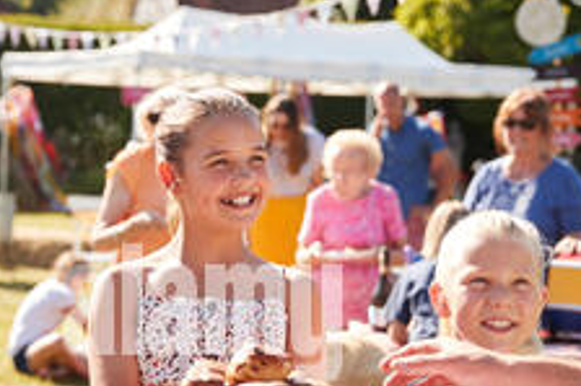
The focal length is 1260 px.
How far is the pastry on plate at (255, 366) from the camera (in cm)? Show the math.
Endpoints: (226, 365), (293, 362)
Real span ≈ 11.8 cm
Span in pixels = sqrt((293 - 226)^2 + (365 - 362)^2) = 67 px
Distance = focal length * real span / span in pixels = 1260 * 11.8 / 67 = 221.9 cm
